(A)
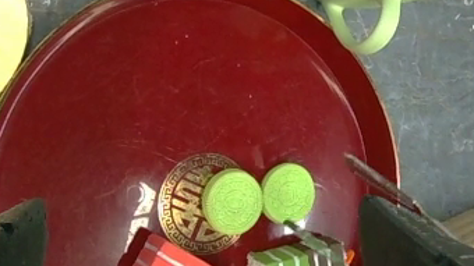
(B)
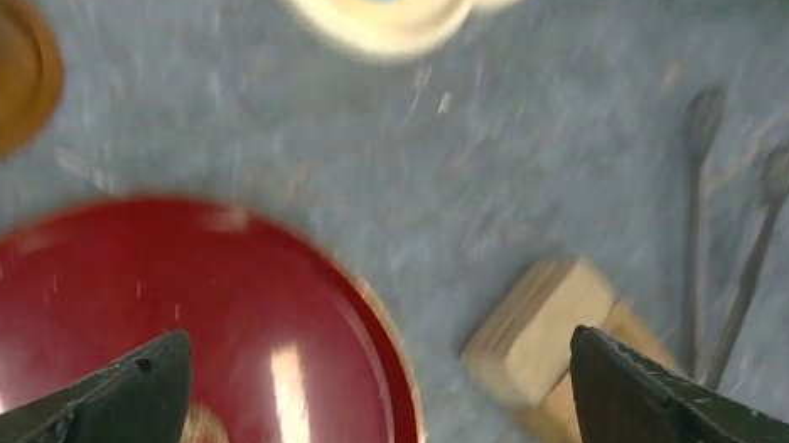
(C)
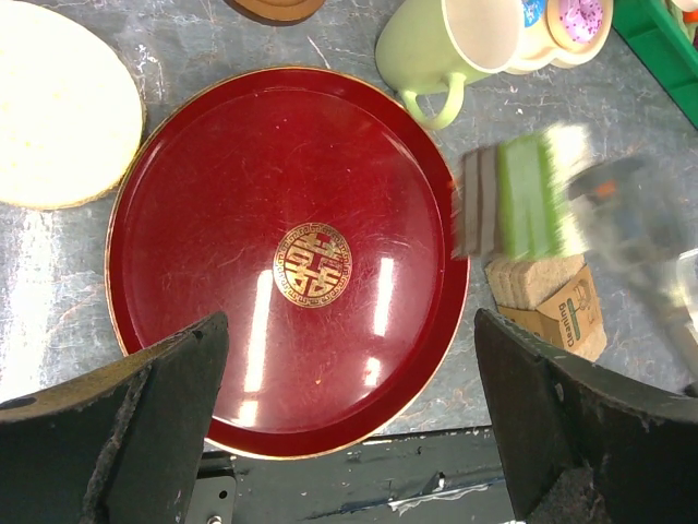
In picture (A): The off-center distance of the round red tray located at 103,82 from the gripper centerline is sixty-three millimetres left.
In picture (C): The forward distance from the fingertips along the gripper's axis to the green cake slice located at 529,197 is eighty-nine millimetres.
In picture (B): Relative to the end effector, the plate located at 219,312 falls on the left.
